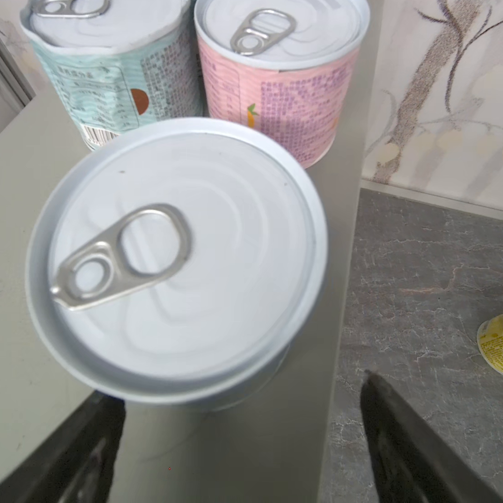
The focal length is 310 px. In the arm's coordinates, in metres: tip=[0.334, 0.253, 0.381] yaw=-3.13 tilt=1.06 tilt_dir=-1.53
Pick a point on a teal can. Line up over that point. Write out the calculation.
Teal can: at (175, 259)
Going straight down, the gripper lands at: (237, 395)
Offset right in the picture ≈ -0.014 m
Offset up in the picture ≈ 0.025 m
Picture right, in the arm's axes = (cos(yaw), sin(yaw)) = (cos(-3.13), sin(-3.13)) = (-1.000, -0.012)
Picture up, in the arm's axes = (-sin(yaw), cos(yaw)) = (0.012, -1.000)
Move = offset right × picture right + offset up × picture up = -0.014 × (-1.000, -0.012) + 0.025 × (0.012, -1.000) = (0.014, -0.025) m
Target = tip + move = (0.334, 0.253) + (0.014, -0.025) = (0.348, 0.228) m
Length of the move = √(0.014² + (-0.025)²) = 0.029 m
Lined up to begin with (within 0.02 m)? 0.029 ≥ 0.02, so no
